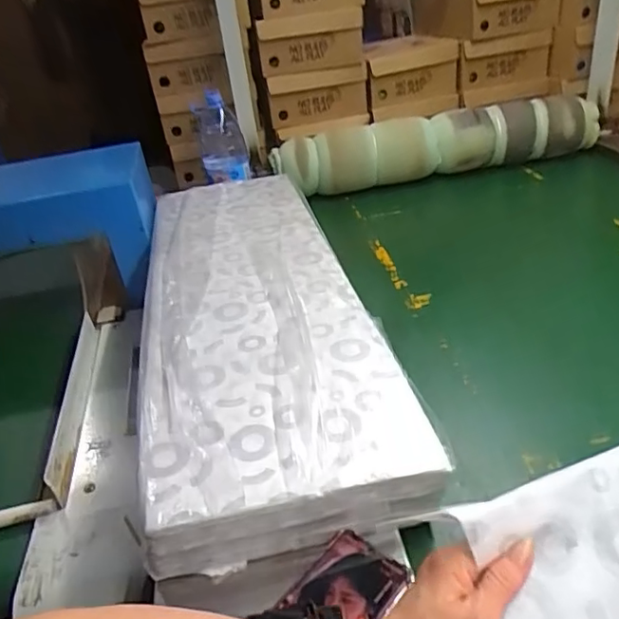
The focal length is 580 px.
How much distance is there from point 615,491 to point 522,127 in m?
1.210

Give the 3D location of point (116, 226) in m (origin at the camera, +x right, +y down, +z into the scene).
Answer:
(-0.355, -0.153, 1.057)

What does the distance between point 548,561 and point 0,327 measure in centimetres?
105.8

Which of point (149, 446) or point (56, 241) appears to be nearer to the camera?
point (149, 446)

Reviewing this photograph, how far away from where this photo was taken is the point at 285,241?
0.967m

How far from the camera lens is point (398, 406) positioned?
1.993 feet

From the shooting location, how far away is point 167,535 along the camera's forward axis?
508 mm

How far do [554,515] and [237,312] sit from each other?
0.512 metres

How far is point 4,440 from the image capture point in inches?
35.38

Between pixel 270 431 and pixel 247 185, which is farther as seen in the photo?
pixel 247 185

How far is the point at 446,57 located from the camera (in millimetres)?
1488

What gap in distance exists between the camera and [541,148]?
1.406 m

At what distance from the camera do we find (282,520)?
526 mm

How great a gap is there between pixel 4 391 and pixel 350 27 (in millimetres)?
1111

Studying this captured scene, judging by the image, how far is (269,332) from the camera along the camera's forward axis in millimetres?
725

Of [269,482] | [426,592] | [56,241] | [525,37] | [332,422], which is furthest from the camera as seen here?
[525,37]

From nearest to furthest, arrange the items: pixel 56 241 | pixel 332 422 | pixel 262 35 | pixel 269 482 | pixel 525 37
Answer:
pixel 269 482 < pixel 332 422 < pixel 56 241 < pixel 262 35 < pixel 525 37

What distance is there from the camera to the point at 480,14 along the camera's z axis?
152.0cm

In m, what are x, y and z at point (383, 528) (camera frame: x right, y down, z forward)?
(0.071, 0.212, 0.557)

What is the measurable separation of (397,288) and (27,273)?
720mm

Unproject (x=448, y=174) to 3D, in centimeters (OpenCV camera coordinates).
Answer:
(34.6, -33.7, 143.3)

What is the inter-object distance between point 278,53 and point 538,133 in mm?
656

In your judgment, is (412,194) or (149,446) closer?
(149,446)
